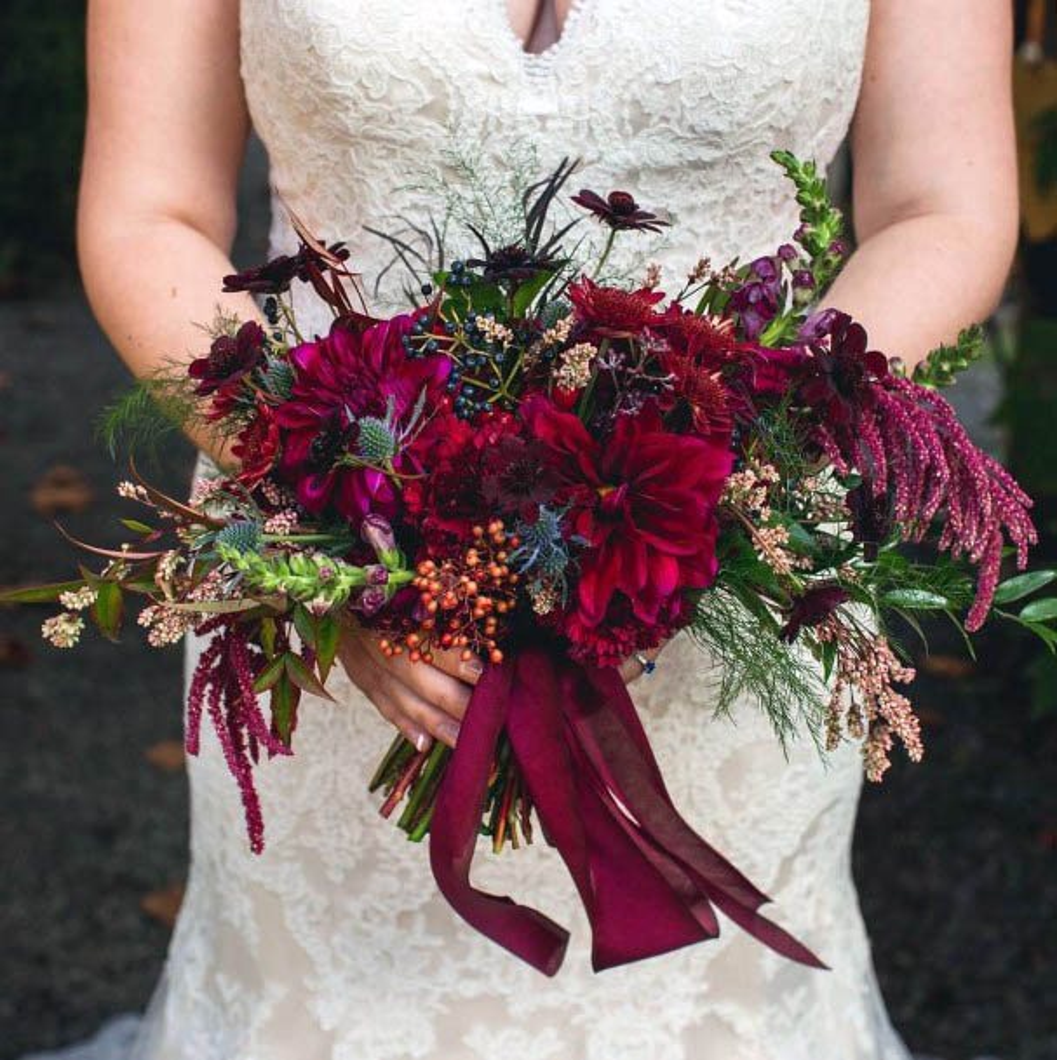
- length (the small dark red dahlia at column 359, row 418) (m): 0.11
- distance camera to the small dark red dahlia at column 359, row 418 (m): 1.19
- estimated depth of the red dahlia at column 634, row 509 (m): 1.16
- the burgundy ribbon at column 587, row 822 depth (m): 1.30
